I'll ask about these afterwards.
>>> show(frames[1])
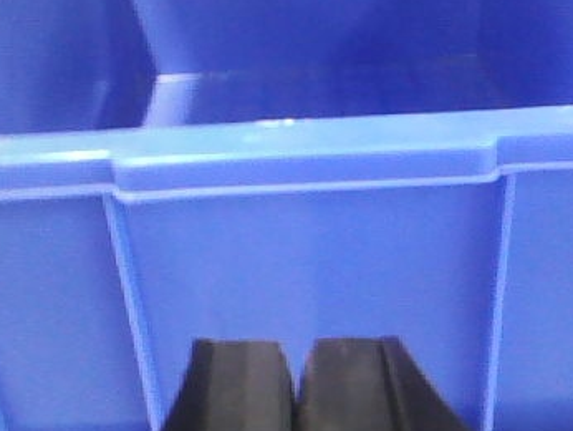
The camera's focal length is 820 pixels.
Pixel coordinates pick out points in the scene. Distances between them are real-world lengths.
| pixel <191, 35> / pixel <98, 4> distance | 11 centimetres. |
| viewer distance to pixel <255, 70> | 73 centimetres. |
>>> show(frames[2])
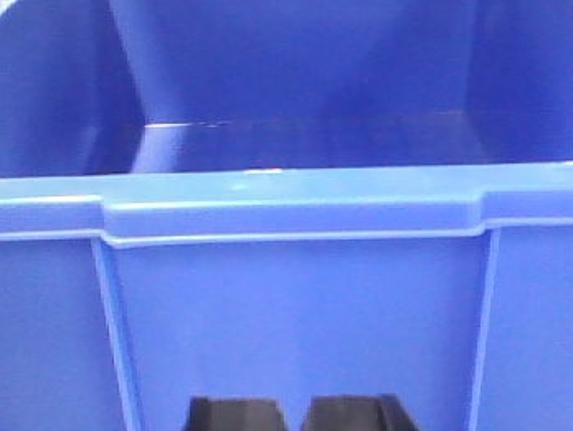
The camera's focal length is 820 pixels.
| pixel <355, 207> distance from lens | 26 centimetres. |
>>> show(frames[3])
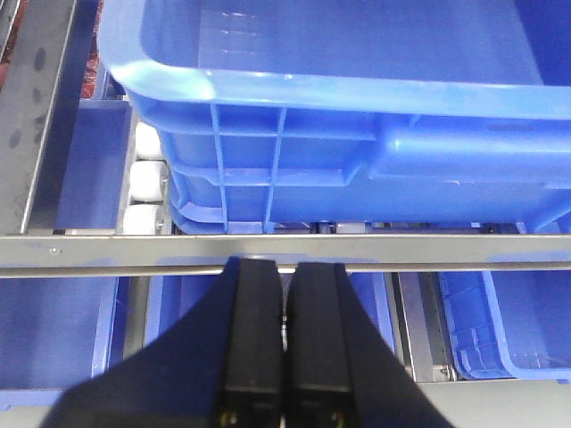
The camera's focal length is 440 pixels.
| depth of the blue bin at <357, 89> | 17 centimetres. |
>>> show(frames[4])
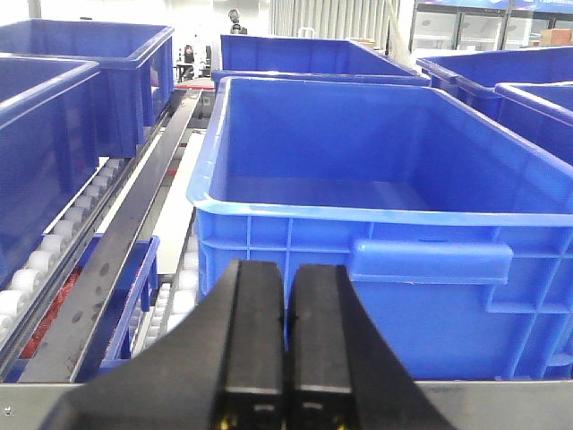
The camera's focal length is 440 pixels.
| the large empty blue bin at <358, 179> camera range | 68 centimetres. |
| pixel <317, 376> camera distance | 8 centimetres. |
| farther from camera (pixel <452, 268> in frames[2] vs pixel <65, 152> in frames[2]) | Pixel <65, 152> in frames[2]. |
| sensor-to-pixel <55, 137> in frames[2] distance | 55 centimetres. |
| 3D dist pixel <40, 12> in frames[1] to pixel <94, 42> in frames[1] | 11 centimetres. |
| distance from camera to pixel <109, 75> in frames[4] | 69 centimetres. |
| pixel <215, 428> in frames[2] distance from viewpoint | 10 centimetres. |
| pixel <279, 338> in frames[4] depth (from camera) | 9 centimetres. |
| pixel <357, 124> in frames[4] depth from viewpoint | 69 centimetres. |
